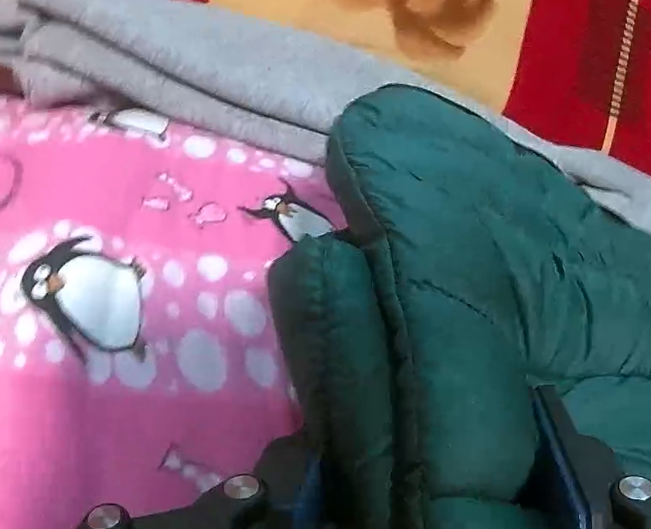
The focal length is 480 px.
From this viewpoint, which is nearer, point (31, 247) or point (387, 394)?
point (387, 394)

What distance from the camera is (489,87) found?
382mm

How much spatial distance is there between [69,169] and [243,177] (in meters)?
0.10

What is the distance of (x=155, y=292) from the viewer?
0.17 metres

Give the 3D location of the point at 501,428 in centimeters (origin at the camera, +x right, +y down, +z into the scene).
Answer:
(3.6, 3.4, 9.0)

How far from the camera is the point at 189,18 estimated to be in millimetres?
271

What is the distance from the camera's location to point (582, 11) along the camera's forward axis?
37.8 cm

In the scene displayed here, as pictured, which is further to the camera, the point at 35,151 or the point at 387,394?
the point at 35,151

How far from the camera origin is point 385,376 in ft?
0.34

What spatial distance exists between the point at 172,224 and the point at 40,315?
0.08 metres

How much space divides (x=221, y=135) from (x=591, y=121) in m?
0.37

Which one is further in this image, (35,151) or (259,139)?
(259,139)

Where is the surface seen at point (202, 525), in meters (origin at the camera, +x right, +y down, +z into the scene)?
(-0.023, 0.043, 0.071)

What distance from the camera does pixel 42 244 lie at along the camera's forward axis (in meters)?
0.17

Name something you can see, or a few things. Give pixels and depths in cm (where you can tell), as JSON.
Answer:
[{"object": "folded grey sweatshirt", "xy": [148, 43], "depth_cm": 24.5}, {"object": "dark green quilted puffer jacket", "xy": [566, 306]}, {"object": "pink penguin blanket", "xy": [17, 337]}]

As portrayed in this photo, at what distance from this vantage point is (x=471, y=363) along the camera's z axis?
0.10 m

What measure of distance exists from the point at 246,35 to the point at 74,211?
175 millimetres

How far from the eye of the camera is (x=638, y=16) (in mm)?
390
